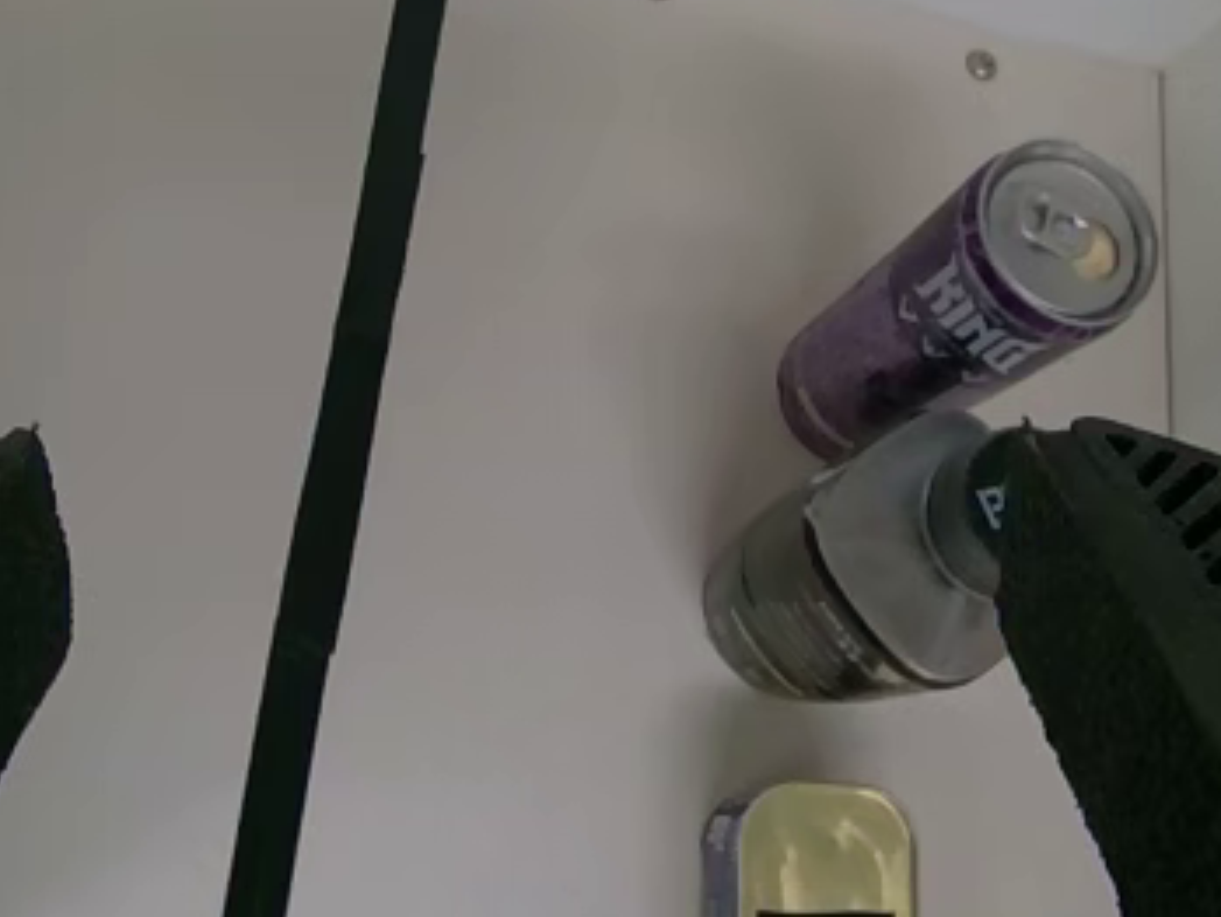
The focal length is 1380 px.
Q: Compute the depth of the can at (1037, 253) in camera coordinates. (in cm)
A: 36.3 cm
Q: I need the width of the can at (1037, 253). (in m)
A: 0.051 m
